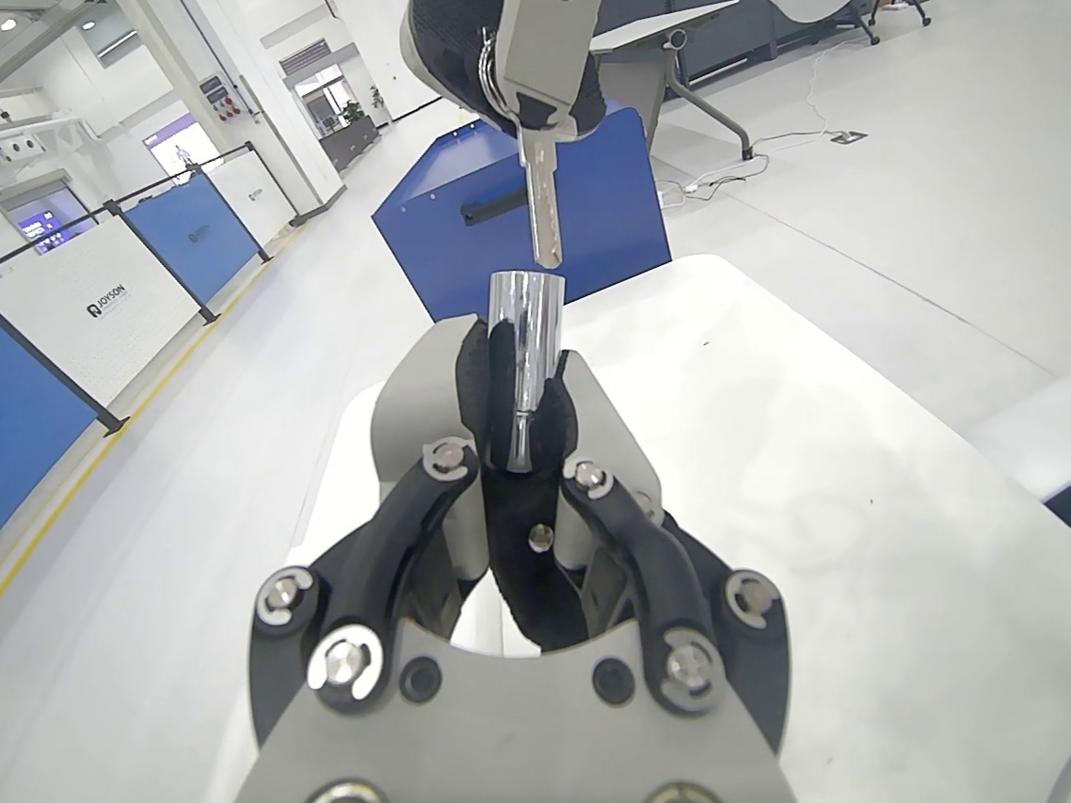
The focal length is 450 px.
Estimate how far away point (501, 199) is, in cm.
62.9
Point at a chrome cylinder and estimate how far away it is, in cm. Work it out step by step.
Pixel: (526, 302)
Edges: (519, 472), (527, 272)
Size in pixels = sqrt((527 - 519)^2 + (472 - 272)^2) = 200 px
True size ≈ 4.9 cm
Distance = focal length * true size / size in pixels = 450 * 4.9 / 200 = 11.0 cm
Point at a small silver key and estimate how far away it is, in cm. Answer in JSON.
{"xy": [538, 149], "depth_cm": 11.6}
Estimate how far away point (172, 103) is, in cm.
486.5
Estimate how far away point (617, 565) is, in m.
0.08
